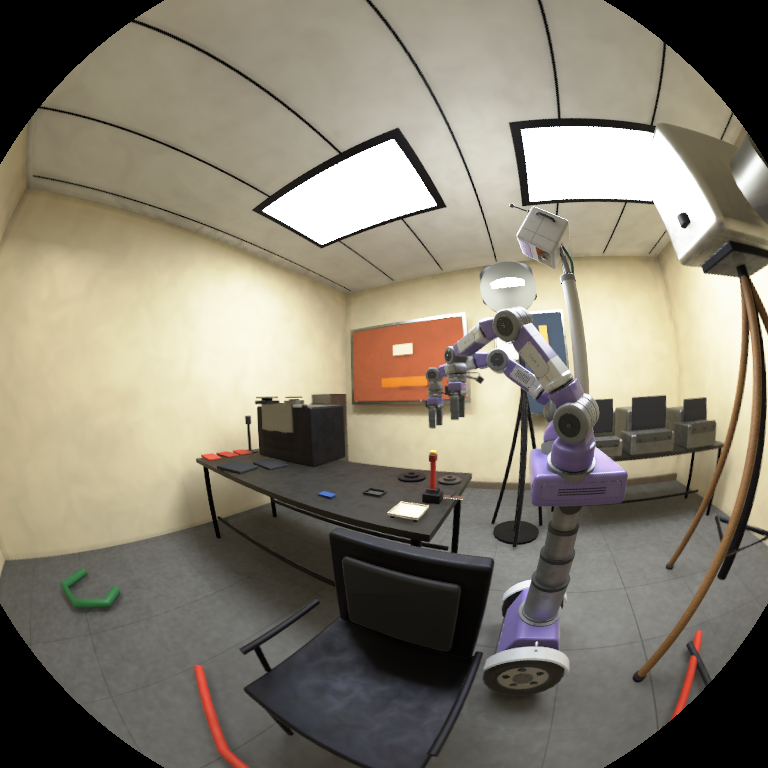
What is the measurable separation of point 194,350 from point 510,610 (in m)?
3.174

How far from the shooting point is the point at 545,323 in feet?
9.282

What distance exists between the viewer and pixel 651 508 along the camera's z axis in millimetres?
1549

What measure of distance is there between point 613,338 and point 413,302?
293.7 centimetres

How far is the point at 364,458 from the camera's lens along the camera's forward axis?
4.245 metres

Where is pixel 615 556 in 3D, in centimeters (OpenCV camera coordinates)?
(176.8, 131.7, 117.0)

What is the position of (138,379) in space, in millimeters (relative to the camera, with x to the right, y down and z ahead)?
(-2176, -40, 1654)

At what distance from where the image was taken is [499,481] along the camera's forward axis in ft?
10.526

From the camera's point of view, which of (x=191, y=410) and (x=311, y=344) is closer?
(x=191, y=410)

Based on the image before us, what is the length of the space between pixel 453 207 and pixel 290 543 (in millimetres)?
3486

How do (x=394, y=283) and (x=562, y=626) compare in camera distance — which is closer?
(x=562, y=626)

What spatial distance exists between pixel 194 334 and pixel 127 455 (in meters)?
1.356

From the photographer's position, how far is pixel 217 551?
1.640 m

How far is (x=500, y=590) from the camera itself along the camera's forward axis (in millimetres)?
1256

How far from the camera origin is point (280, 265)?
3197 millimetres

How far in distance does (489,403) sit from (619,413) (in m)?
1.720

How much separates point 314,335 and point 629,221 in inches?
175.35

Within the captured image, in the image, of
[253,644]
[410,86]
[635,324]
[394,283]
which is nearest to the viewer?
[253,644]

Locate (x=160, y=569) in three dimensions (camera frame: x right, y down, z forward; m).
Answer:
(-1.700, 1.411, 1.154)

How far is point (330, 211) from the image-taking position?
2164mm

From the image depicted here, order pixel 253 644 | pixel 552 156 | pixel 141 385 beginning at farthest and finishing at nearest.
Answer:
pixel 141 385 > pixel 552 156 > pixel 253 644

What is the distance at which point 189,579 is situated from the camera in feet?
3.862

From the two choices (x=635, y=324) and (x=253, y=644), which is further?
(x=635, y=324)
